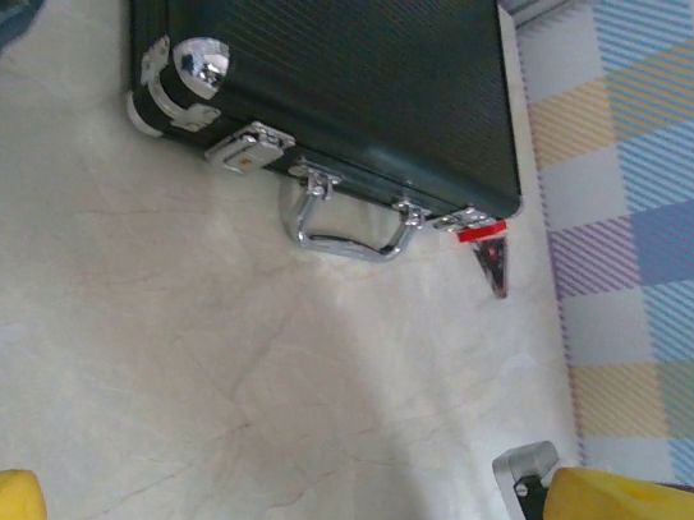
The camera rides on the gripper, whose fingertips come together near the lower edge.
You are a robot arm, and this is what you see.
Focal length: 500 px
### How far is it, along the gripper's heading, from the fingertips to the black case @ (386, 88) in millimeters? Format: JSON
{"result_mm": 224}

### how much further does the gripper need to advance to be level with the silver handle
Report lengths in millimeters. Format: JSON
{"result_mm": 207}

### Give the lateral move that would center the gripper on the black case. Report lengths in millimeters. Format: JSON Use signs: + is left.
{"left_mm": -52}

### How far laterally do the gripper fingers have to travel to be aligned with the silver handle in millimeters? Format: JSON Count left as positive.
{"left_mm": -17}

